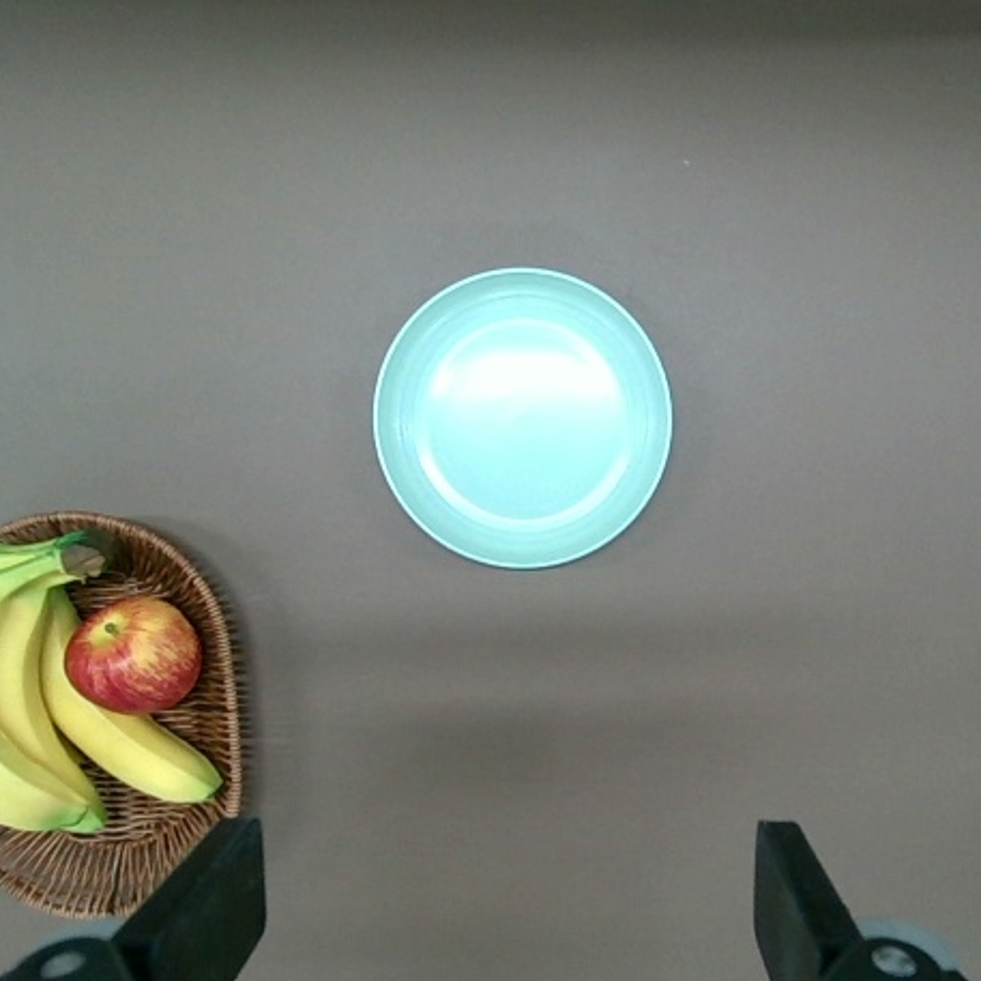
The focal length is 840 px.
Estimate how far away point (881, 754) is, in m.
0.599
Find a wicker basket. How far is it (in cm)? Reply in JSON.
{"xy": [129, 848], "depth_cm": 58.6}
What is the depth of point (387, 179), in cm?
56.6
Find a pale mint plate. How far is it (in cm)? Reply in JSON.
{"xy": [522, 417], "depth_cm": 57.1}
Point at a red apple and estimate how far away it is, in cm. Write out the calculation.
Position in the image: (134, 655)
Opposite edges: (92, 613), (178, 700)
Apparent size = sqrt((178 - 92)^2 + (700 - 613)^2) = 122 px
True size: about 7.7 cm
Distance = focal length * true size / apparent size = 840 * 7.7 / 122 = 53.0 cm
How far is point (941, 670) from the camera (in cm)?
59.5
